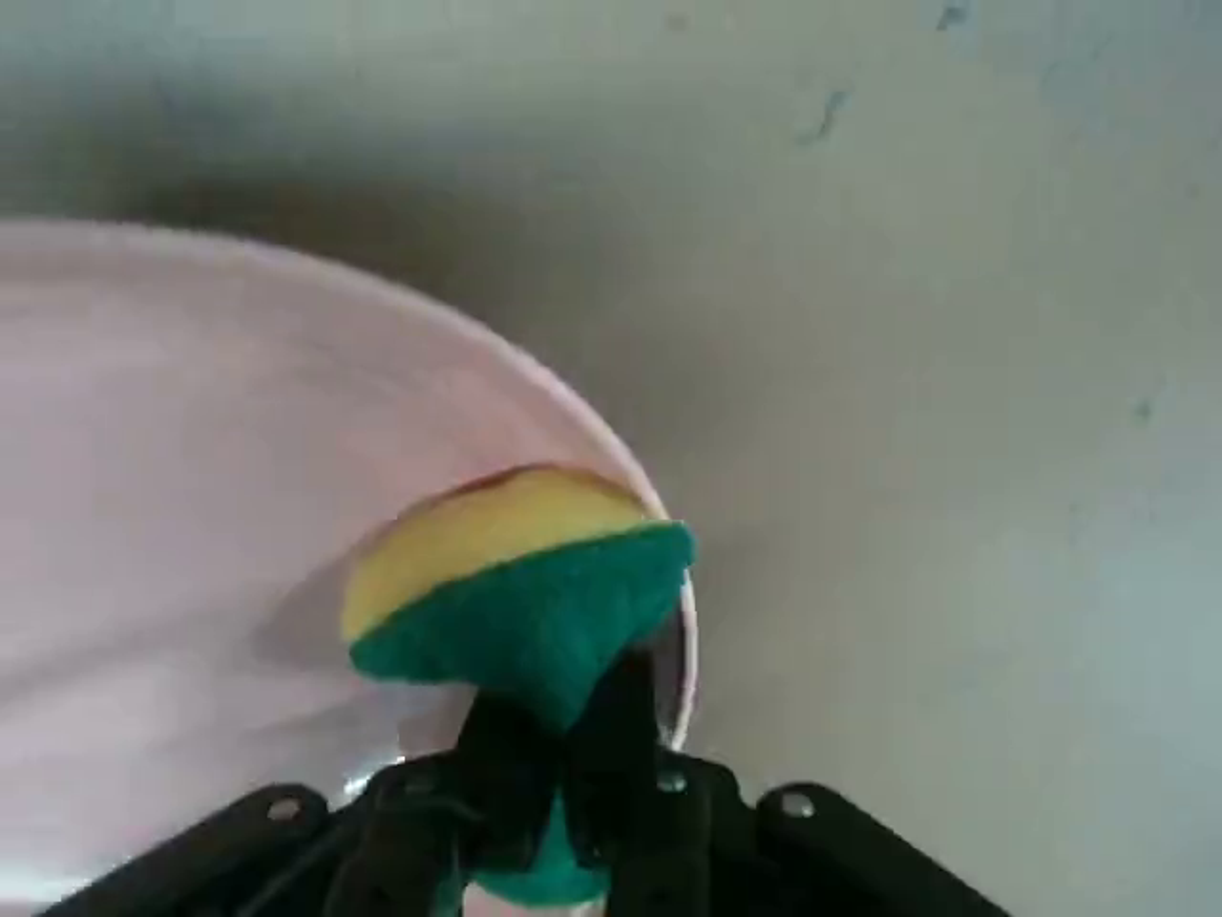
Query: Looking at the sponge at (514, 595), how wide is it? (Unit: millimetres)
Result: 59 mm
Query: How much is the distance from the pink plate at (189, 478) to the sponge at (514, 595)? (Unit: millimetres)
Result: 62 mm
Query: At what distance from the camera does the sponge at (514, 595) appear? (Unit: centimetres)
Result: 13.4 cm
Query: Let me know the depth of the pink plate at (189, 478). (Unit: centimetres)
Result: 13.2 cm
